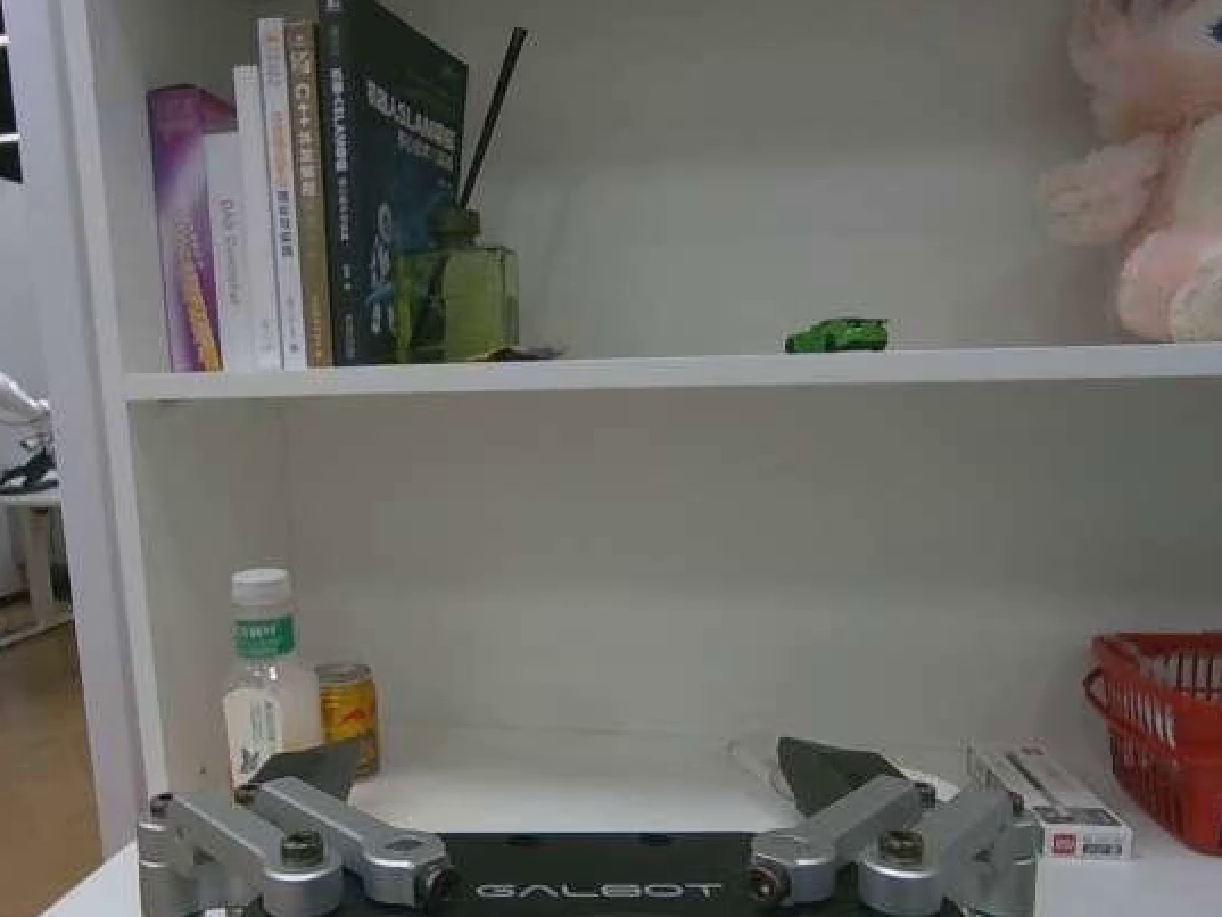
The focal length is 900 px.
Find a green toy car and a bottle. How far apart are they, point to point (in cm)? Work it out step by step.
Green toy car: pixel (836, 335), depth: about 58.5 cm
Bottle: pixel (258, 686), depth: about 62.4 cm
Difference in the image plane: about 45.5 cm
Depth difference = 62.4 - 58.5 = 3.9 cm
Total distance = sqrt(difference in the image plane^2 + depth difference^2) = sqrt(45.5^2 + 3.9^2) = 45.7 cm
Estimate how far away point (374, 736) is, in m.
0.77
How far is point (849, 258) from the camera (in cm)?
74.1
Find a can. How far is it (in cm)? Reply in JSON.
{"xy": [344, 715], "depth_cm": 74.4}
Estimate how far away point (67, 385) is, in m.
0.90
